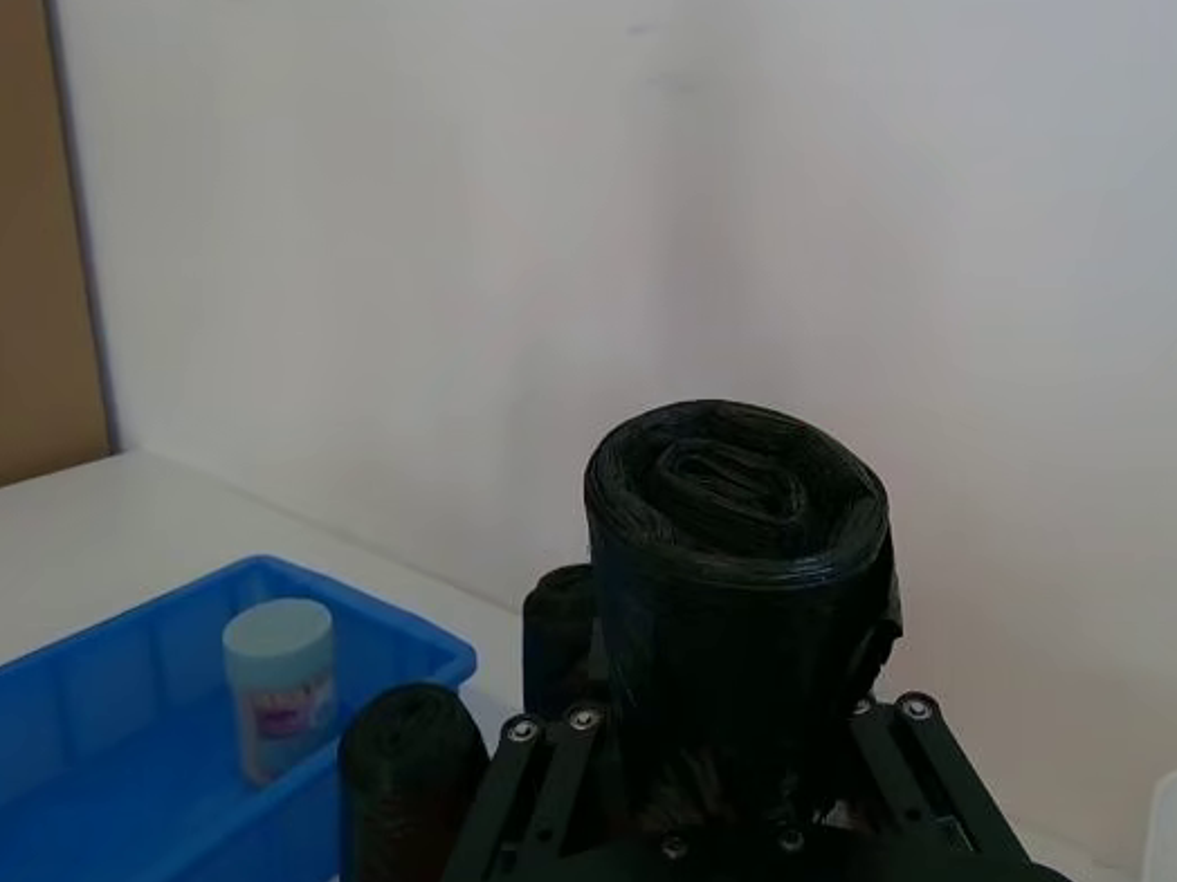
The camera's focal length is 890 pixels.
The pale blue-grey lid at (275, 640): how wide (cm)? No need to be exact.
Just about 5 centimeters.
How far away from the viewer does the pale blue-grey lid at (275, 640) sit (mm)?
414 millimeters from the camera.
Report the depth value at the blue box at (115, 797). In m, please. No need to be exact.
Estimated at 0.42 meters.
